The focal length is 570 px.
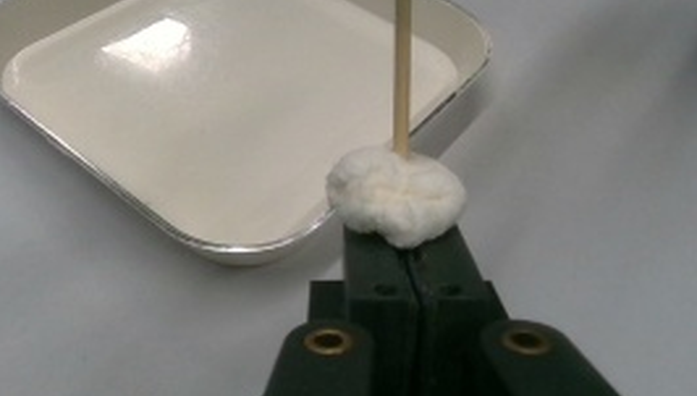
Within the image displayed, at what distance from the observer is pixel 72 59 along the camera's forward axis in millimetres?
213

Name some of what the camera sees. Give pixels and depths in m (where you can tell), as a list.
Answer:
- cotton wad (396, 192): 0.097 m
- thin wooden stick (404, 66)

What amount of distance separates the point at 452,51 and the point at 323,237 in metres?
0.105

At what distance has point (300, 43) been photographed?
9.17 inches

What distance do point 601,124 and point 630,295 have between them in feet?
0.254

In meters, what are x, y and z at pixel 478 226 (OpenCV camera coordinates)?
(0.042, 0.009, 0.185)

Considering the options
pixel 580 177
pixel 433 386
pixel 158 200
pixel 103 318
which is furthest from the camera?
pixel 580 177

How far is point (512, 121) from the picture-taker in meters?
0.220

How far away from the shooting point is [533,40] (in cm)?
25.6

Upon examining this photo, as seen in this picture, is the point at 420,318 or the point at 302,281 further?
the point at 302,281

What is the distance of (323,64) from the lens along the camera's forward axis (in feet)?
0.743

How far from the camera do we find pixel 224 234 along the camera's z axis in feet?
0.561

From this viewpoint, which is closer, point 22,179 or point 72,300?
point 72,300

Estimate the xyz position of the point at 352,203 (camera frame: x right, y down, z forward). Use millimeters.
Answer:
(1, 1, 98)

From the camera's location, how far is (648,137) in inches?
8.74

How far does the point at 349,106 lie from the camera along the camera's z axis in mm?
213

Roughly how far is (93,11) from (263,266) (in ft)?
0.452

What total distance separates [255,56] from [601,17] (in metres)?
0.166
